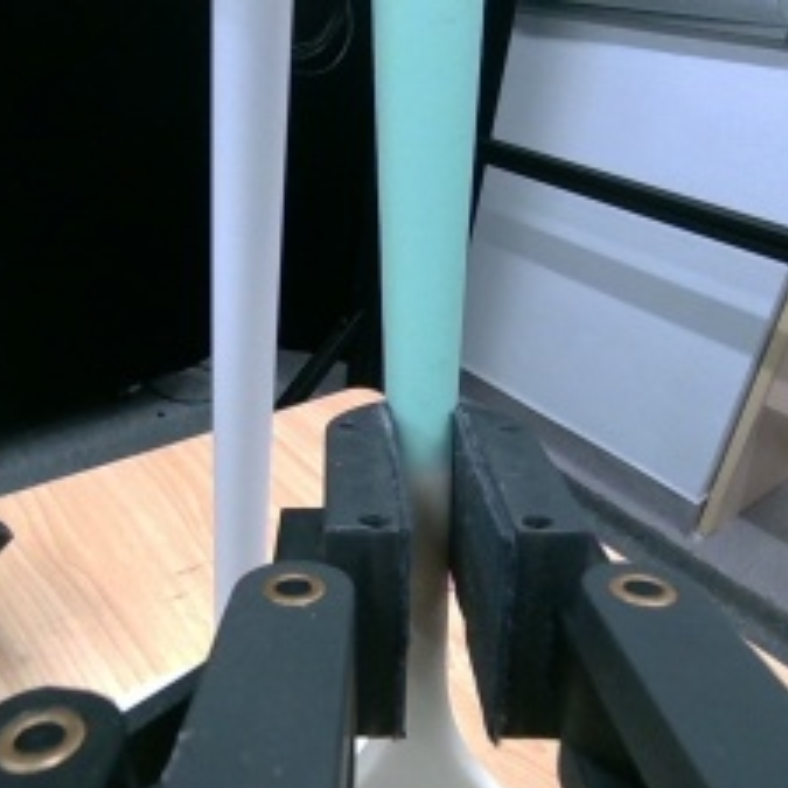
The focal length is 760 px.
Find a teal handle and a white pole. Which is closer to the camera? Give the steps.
Teal handle: pixel (429, 190), depth ≈ 8.2 cm
White pole: pixel (250, 264), depth ≈ 20.7 cm
Depths: 8.2 < 20.7
Answer: teal handle
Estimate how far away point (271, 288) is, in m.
0.215
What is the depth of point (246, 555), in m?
0.260
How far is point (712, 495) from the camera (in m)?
1.497
